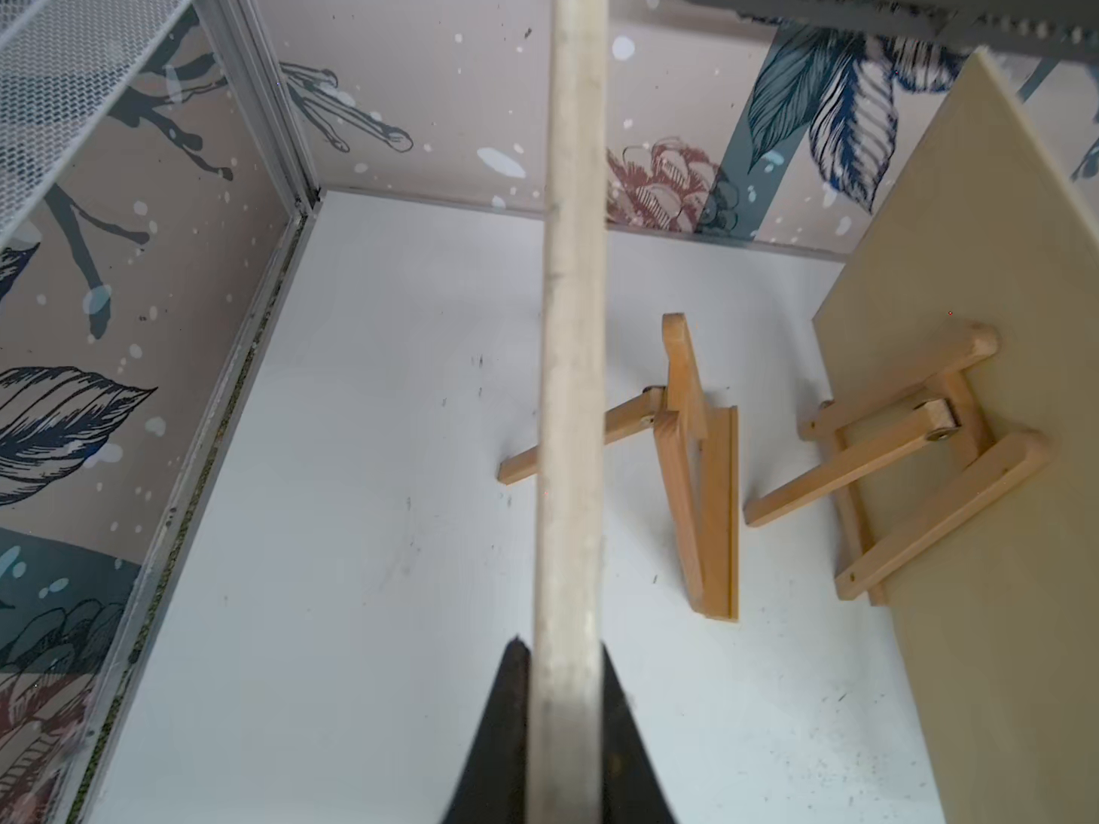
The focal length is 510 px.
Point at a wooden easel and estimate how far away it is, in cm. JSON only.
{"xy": [928, 376], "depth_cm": 36.5}
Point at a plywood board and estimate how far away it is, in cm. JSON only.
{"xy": [1084, 614], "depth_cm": 27.1}
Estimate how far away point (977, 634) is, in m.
0.34
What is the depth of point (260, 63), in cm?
55.6
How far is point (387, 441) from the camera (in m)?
0.52
